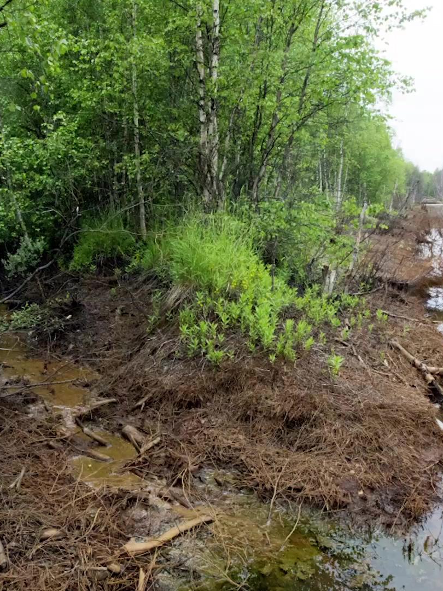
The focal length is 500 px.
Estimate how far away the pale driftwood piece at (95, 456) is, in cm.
509.0
